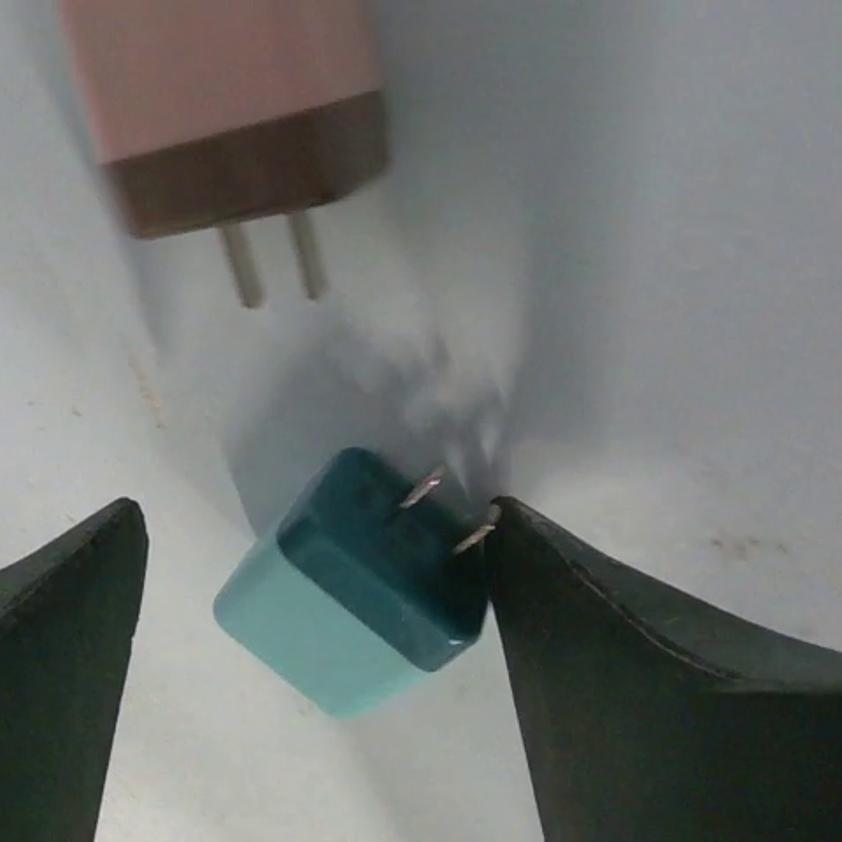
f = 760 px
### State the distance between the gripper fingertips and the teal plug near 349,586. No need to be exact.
2 centimeters

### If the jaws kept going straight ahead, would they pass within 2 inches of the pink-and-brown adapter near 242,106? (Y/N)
N

